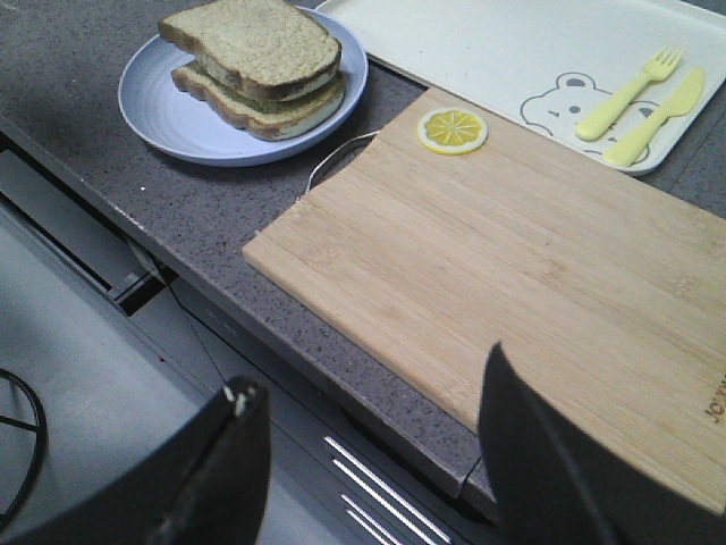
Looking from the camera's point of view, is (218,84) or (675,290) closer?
(675,290)

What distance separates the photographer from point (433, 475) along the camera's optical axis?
0.342 meters

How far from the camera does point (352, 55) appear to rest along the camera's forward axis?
0.525 m

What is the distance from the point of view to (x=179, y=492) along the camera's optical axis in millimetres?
73

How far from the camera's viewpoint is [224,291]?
403 mm

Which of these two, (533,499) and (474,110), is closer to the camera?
(533,499)

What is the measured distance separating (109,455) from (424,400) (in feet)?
3.335

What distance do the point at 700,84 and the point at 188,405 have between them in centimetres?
107.5

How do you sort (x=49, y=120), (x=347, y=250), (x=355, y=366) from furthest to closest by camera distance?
(x=49, y=120) > (x=347, y=250) > (x=355, y=366)

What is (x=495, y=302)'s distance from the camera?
372 millimetres

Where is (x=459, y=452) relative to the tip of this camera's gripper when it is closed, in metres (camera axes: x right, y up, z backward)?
(0.056, -0.082, -0.215)

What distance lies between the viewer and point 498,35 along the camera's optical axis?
0.574m

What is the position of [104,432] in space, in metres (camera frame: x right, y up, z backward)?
(-0.531, -0.360, -1.176)

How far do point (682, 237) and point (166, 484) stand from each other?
0.411 m

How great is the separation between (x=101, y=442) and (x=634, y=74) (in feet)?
3.791

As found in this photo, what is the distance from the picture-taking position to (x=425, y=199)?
42.9 centimetres

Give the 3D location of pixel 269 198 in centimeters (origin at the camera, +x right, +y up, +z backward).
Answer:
(-7.4, 5.0, -45.7)

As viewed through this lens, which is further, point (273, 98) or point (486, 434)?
point (273, 98)

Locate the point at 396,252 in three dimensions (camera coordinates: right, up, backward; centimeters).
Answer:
(2.7, 0.5, -40.0)

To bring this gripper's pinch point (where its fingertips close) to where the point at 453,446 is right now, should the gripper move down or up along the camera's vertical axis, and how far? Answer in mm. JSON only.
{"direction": "down", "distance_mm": 80}

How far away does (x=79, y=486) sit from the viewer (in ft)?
3.655

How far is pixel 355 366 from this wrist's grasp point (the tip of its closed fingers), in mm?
250

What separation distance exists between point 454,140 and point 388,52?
159 millimetres

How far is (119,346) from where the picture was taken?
4.240 feet

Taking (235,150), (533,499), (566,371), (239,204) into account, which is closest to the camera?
(533,499)

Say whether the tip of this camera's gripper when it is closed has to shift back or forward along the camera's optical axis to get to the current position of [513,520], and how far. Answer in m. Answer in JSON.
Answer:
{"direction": "back", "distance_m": 0.021}

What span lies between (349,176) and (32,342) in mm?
1180
